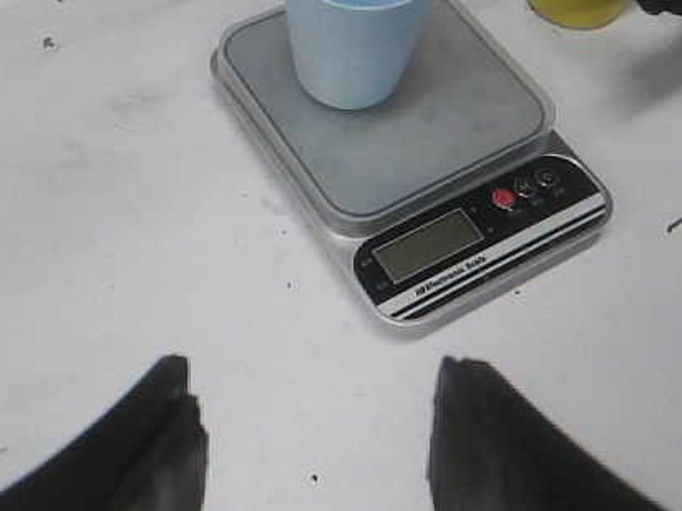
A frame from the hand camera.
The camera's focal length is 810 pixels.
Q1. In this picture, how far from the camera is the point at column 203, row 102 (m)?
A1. 0.467m

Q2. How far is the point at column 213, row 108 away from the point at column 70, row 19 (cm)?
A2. 11.2cm

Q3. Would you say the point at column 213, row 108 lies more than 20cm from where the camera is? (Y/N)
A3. Y

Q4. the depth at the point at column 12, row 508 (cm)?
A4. 7.8cm

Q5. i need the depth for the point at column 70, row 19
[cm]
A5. 49.1cm

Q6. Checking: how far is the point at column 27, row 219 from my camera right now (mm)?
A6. 419mm

